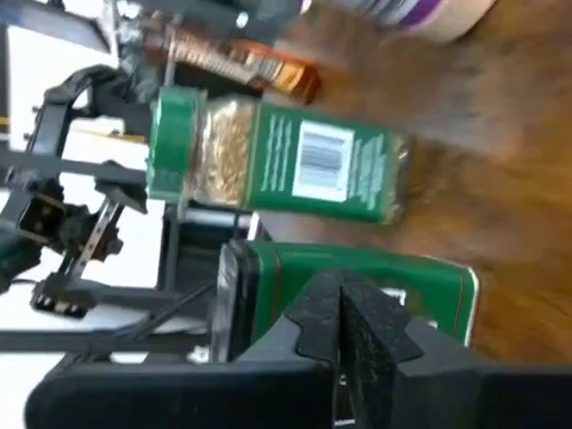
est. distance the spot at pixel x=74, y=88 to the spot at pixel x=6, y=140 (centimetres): 272
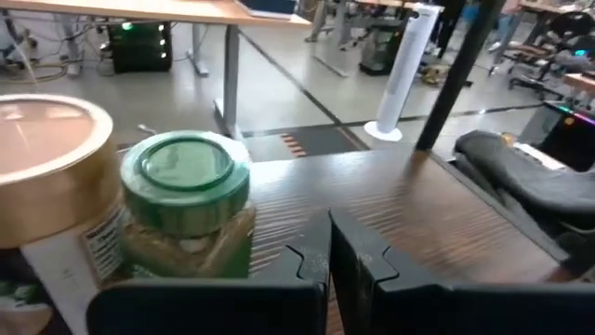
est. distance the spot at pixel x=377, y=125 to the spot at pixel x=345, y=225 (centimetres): 241
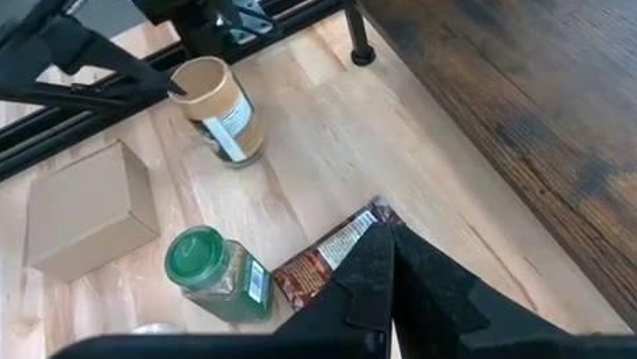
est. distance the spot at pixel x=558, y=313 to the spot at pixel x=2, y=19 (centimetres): 296
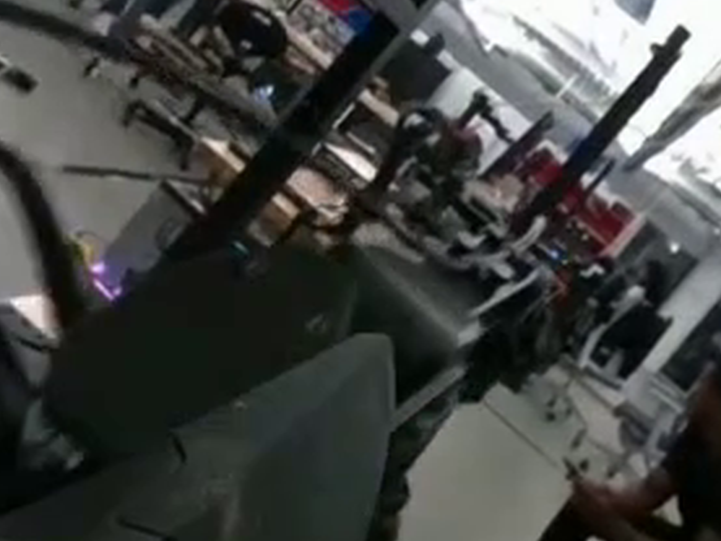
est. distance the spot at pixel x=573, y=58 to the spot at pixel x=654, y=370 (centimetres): 181
